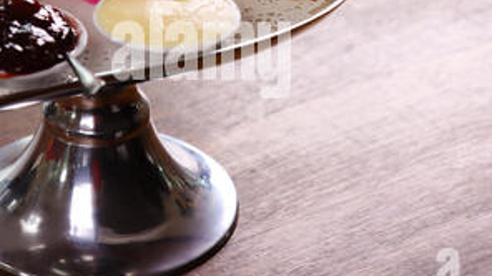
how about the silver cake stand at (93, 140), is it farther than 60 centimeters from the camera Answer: yep
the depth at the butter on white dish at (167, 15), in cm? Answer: 78.1 centimeters
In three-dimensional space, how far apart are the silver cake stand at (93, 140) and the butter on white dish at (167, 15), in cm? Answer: 12.3 centimeters
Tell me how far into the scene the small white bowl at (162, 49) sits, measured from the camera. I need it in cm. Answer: 76.1 centimeters
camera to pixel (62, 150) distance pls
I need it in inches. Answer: 34.8 inches
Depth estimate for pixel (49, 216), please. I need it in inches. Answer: 34.5 inches
